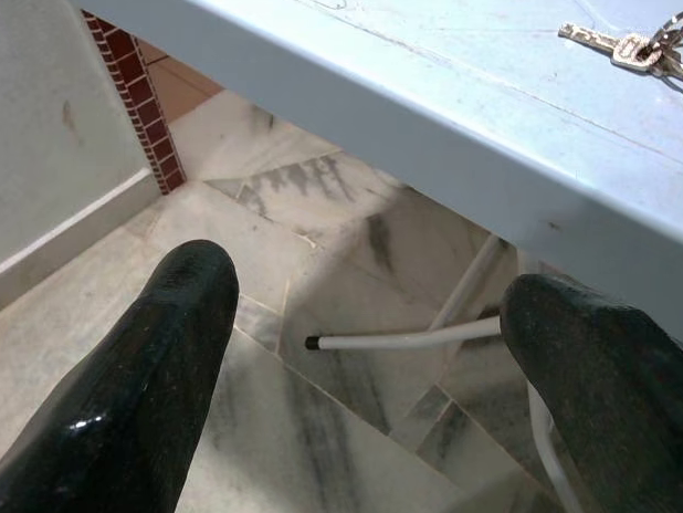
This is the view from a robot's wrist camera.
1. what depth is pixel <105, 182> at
94.2 centimetres.
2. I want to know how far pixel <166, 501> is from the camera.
6.9 centimetres.
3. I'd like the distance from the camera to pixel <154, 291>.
7.8 centimetres.
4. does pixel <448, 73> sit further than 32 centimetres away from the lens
No.
